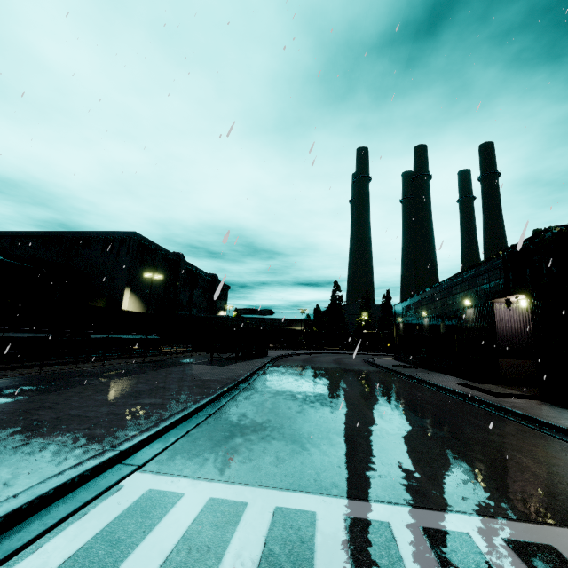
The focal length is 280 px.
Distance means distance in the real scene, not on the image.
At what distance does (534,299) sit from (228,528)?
16919 mm

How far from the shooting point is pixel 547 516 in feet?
14.7

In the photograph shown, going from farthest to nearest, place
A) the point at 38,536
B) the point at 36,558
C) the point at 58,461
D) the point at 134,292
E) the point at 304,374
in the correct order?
the point at 134,292
the point at 304,374
the point at 58,461
the point at 38,536
the point at 36,558

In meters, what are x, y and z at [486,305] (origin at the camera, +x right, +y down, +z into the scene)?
(13.03, 1.40, 18.25)

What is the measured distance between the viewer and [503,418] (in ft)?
35.1

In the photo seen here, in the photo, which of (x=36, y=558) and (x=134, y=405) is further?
(x=134, y=405)

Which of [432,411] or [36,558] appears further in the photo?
[432,411]

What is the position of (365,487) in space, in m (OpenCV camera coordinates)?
(1.45, 3.63, 5.05)

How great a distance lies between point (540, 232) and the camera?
44.6 ft

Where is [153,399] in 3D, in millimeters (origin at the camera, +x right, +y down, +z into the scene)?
(-4378, 3900, 9562)

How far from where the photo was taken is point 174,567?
313cm

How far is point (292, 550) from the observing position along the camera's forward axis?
347cm

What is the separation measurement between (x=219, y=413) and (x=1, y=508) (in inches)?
243

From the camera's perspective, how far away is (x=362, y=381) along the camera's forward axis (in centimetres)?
1891

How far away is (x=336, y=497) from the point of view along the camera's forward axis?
4.71 metres

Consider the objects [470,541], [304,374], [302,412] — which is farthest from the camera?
[304,374]

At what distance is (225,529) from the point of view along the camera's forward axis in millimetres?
3791

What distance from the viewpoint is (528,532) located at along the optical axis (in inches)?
160

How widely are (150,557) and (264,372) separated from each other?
17.9 m

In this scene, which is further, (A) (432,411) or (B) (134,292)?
(B) (134,292)

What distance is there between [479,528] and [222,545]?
3.65 metres

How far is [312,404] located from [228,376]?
6135 mm

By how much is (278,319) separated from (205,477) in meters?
73.7
